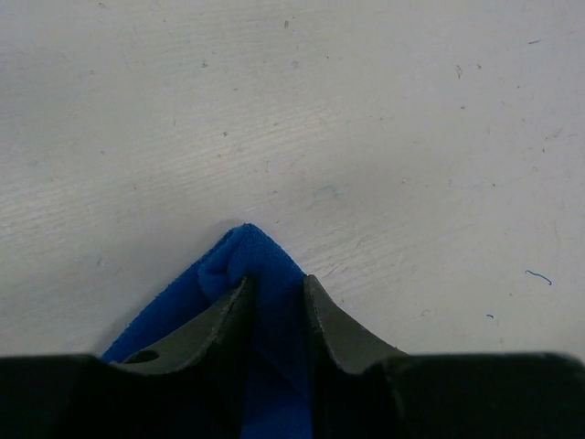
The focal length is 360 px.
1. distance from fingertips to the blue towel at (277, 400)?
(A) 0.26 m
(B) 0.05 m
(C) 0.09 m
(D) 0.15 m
B
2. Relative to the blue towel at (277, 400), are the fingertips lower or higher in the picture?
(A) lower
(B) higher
B
